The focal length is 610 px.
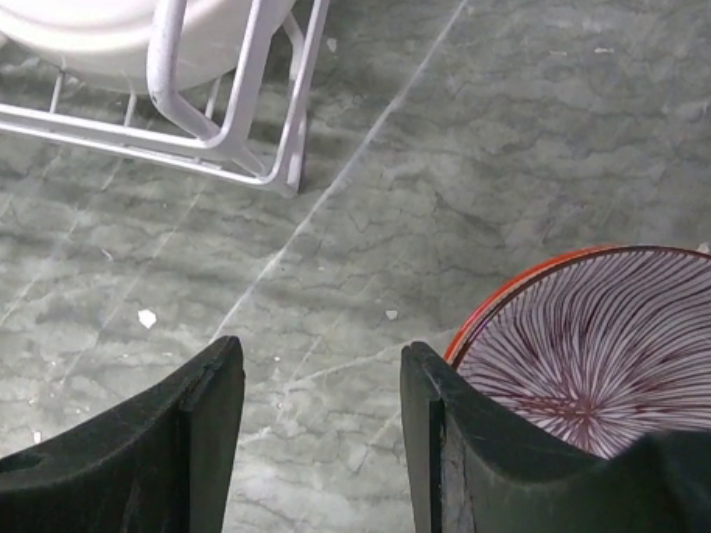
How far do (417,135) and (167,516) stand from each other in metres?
0.181

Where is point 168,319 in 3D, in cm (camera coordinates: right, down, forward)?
(-7.5, 2.1, 24.3)

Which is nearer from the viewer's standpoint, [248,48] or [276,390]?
[248,48]

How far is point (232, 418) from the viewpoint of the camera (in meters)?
0.141

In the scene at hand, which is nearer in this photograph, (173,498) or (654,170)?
(173,498)

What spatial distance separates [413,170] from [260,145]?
6.1 cm

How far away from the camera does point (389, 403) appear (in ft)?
0.776

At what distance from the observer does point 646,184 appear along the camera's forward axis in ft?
0.761

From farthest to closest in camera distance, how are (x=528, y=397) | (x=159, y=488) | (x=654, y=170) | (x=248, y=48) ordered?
(x=654, y=170), (x=528, y=397), (x=248, y=48), (x=159, y=488)

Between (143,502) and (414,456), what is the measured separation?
0.202 ft

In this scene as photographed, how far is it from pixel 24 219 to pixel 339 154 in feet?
0.435

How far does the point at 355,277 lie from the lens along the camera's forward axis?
0.238 meters

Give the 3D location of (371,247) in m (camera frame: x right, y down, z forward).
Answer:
(0.006, -0.007, 0.238)

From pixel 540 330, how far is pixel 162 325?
0.475ft

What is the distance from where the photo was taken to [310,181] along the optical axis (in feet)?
0.789

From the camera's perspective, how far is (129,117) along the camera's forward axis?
0.242 meters

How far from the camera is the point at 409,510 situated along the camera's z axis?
0.235 meters

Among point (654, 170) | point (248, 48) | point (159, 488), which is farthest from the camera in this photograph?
point (654, 170)

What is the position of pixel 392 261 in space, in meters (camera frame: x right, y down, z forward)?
(0.014, -0.002, 0.238)

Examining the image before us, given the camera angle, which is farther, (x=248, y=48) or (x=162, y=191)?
(x=162, y=191)

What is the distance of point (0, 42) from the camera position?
19.6 cm

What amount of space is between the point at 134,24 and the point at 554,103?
6.07 inches

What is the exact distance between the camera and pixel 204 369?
0.119m
